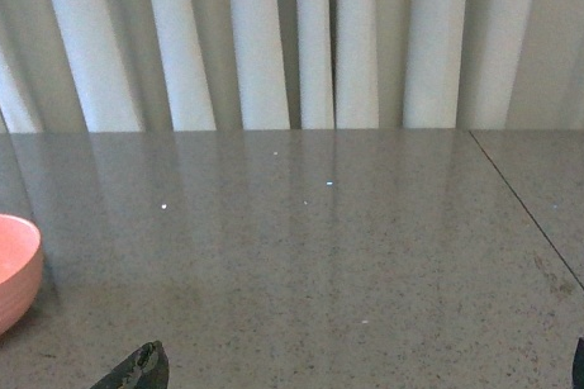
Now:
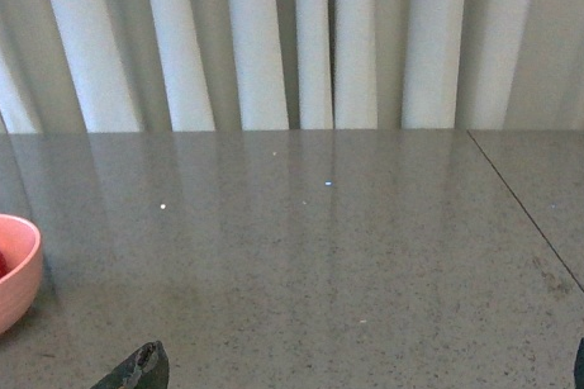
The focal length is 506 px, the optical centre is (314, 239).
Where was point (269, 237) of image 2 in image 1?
[270, 237]
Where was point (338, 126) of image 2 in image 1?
[340, 125]
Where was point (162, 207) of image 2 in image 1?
[163, 207]
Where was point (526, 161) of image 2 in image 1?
[528, 161]
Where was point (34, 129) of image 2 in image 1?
[35, 129]
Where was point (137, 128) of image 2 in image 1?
[138, 128]
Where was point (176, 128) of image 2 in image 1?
[177, 128]
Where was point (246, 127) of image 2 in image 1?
[247, 127]
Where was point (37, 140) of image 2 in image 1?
[38, 139]
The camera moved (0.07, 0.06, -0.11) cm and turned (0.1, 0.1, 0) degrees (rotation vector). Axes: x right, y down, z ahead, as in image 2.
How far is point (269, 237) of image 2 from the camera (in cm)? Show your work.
Match in image 1: (270, 237)
Lens distortion: small
Without the rotation = (270, 237) rotated by (-0.1, -0.1, 0) degrees = (269, 238)
Parallax in y = 238 − 237 = 1 px, too small to triangulate
Depth ≈ 45.8 cm
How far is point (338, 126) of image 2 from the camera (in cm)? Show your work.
Match in image 1: (340, 125)
Lens distortion: small
Without the rotation = (340, 125) rotated by (-0.1, -0.1, 0) degrees = (339, 126)
Parallax in x = 339 − 338 = 1 px, too small to triangulate
Depth ≈ 72.7 cm
